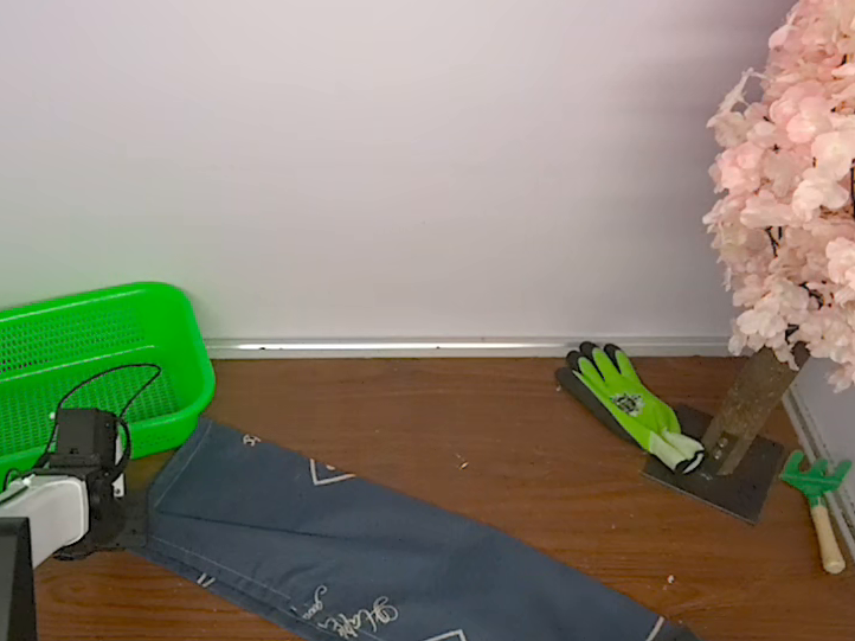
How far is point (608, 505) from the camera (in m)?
1.061
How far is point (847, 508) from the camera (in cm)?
111.4
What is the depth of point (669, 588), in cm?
99.1
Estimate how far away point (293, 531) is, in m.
1.036
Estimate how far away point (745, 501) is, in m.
1.061
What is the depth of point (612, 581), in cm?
99.4
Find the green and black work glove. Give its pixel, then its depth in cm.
(653, 427), 111.8 cm
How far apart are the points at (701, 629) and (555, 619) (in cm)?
17.2
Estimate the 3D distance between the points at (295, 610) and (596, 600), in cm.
34.1
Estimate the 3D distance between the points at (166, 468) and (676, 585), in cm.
63.2
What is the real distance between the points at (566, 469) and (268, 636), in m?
0.435
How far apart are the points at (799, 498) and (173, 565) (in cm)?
77.3
